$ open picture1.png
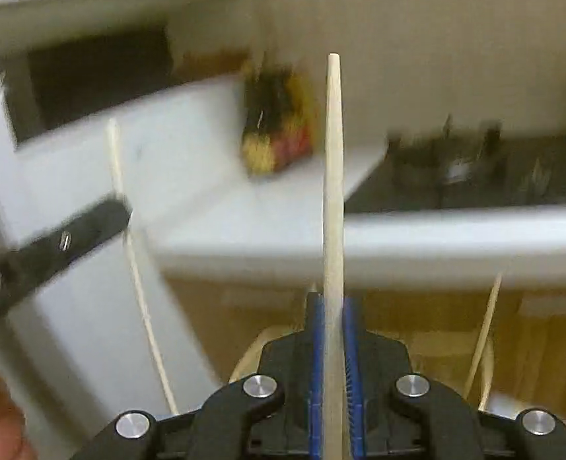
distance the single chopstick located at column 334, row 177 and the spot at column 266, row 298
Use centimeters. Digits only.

51.5

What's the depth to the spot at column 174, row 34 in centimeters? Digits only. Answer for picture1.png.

116.8

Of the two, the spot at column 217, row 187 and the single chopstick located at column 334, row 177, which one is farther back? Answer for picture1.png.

spot at column 217, row 187

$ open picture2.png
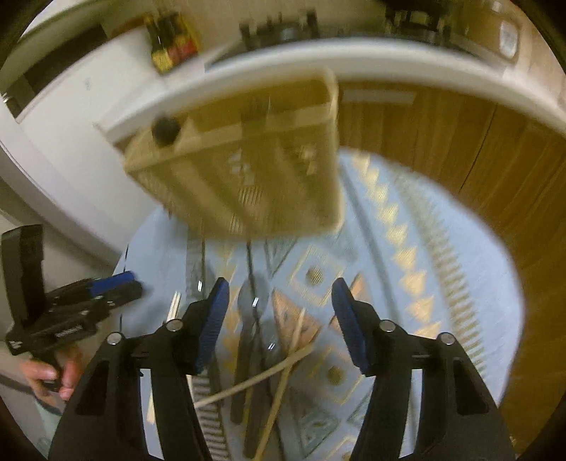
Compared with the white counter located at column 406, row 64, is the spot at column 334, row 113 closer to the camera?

yes

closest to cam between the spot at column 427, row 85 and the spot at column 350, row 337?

spot at column 350, row 337

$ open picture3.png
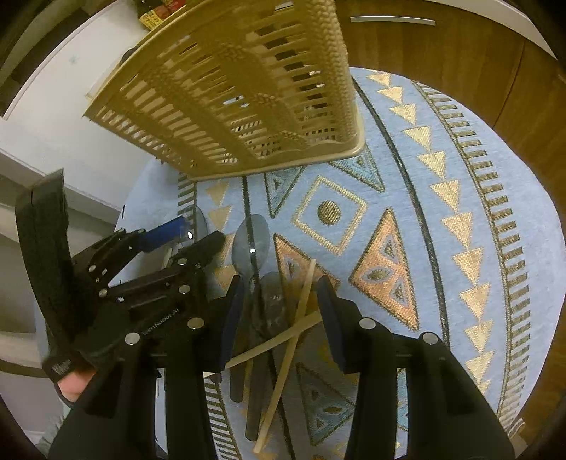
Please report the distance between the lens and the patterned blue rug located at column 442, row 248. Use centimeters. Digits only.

12.0

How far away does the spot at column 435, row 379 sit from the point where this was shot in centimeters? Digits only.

4.3

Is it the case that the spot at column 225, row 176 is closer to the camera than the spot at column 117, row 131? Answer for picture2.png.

yes

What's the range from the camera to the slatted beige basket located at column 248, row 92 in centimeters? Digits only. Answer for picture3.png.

10.1

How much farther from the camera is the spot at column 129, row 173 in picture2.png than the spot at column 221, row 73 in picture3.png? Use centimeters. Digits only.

7.2

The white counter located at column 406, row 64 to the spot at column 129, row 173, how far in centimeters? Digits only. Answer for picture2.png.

42.2

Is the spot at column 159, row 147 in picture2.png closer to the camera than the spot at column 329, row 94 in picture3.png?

no

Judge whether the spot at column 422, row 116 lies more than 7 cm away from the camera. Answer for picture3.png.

yes

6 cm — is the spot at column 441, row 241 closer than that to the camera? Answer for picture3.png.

no

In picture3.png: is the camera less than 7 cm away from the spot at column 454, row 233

no

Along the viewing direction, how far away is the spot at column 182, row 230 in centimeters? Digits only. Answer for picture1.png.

78.0

